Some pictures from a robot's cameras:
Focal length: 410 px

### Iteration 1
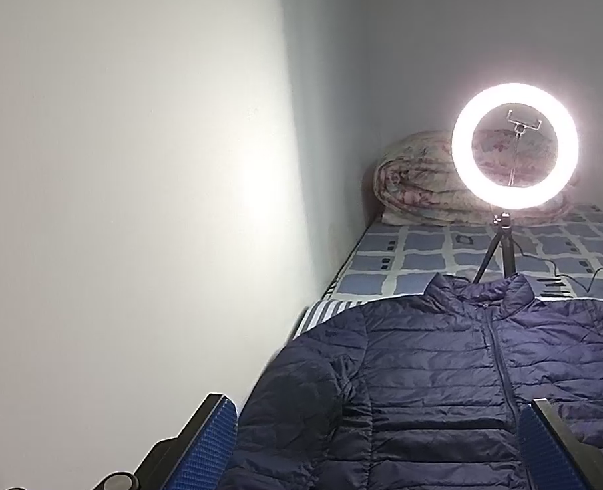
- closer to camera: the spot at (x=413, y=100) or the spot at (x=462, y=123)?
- The spot at (x=462, y=123)
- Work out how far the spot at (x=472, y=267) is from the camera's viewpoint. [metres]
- 1.05 meters
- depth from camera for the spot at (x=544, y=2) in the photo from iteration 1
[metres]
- 1.40 meters

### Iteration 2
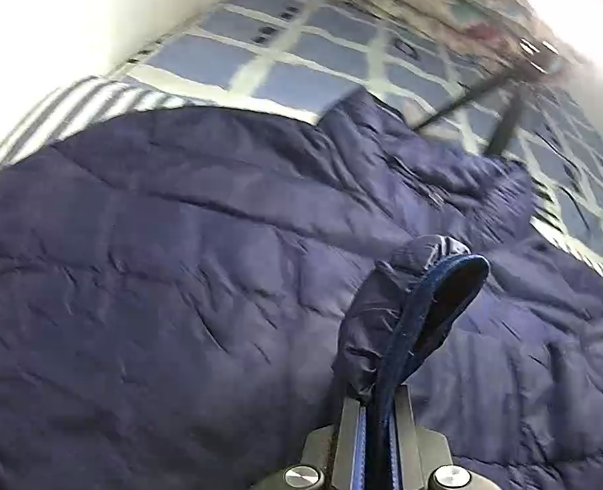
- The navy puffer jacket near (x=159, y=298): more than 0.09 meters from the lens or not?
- Yes
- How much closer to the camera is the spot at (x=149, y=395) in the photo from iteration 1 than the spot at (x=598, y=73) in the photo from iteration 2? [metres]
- 0.72 meters
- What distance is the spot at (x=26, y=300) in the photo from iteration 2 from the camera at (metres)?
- 0.19 meters
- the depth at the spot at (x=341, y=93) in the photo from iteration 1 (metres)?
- 1.25 meters
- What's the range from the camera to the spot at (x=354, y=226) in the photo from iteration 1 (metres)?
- 1.39 meters
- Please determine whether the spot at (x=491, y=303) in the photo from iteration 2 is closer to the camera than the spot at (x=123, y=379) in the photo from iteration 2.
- No
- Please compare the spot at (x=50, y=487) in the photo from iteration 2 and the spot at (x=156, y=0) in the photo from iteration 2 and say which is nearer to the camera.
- The spot at (x=50, y=487) in the photo from iteration 2
